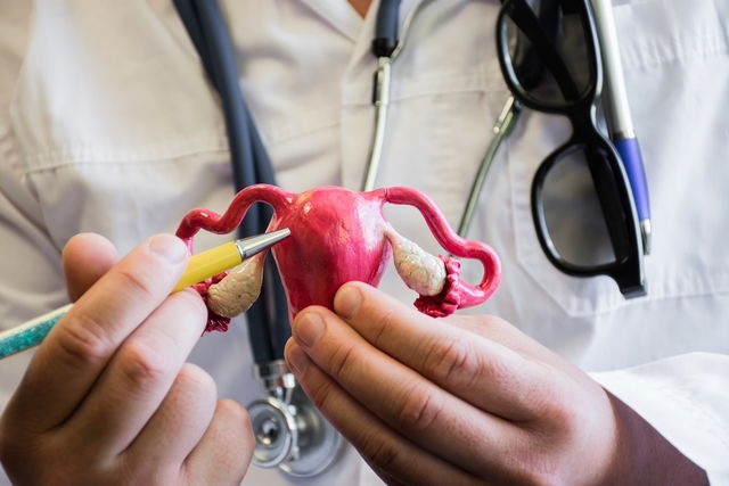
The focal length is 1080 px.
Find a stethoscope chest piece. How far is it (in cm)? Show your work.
Pixel: (293, 434)
Edge pixels: (255, 401), (328, 466)
Size in the image = √((328 − 255)² + (466 − 401)²) = 98 px
Physical size ≈ 4.2 cm
Distance from the camera = focal length × physical size / size in the image = 1080 × 4.2 / 98 = 46.3 cm
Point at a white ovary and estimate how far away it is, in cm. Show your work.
Pixel: (237, 288)
Edge pixels: (214, 312), (264, 253)
Size in the image = √((264 − 214)² + (312 − 253)²) = 77 px
Physical size ≈ 2.7 cm
Distance from the camera = focal length × physical size / size in the image = 1080 × 2.7 / 77 = 37.9 cm
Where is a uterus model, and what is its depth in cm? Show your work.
Pixel: (341, 250)
Edge pixels: (177, 235), (498, 260)
Size in the image = √((498 − 177)² + (260 − 235)²) = 322 px
Physical size ≈ 11.2 cm
Distance from the camera = focal length × physical size / size in the image = 1080 × 11.2 / 322 = 37.6 cm
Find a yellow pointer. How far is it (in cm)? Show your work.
Pixel: (226, 257)
Edge pixels: (172, 290), (287, 229)
Size in the image = √((287 − 172)² + (290 − 229)²) = 130 px
Physical size ≈ 4.2 cm
Distance from the camera = focal length × physical size / size in the image = 1080 × 4.2 / 130 = 34.9 cm
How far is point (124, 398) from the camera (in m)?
0.332
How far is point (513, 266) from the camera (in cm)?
47.1
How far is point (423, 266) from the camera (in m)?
0.370
